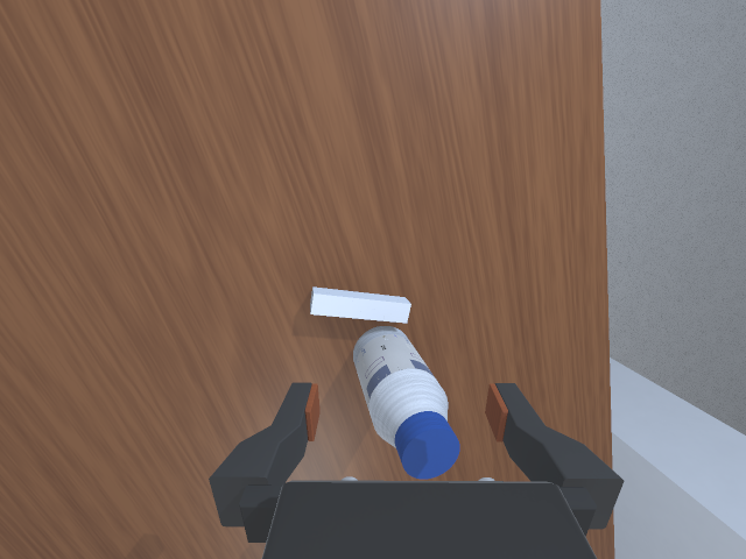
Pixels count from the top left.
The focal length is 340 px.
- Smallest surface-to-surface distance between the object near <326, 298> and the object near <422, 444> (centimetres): 1
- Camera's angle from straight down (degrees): 21
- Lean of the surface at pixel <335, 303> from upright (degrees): 90
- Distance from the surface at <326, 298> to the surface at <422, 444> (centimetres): 10
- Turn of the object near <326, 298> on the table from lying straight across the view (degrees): 11
